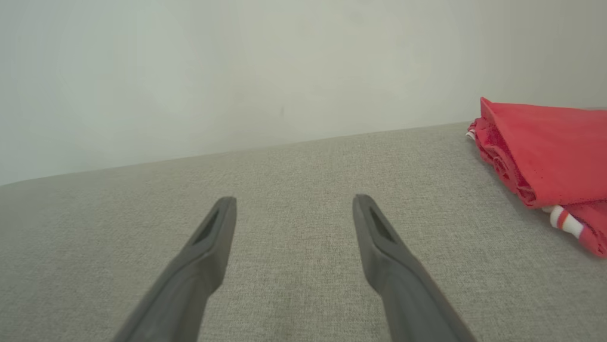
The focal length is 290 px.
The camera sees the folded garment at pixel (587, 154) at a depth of 18.8 cm.
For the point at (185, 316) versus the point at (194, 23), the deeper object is the point at (194, 23).
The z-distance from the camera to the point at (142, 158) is 60.5 cm.
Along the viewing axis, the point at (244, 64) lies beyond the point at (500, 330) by 37.2 cm.
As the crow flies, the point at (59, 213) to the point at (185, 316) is 34.4 cm.
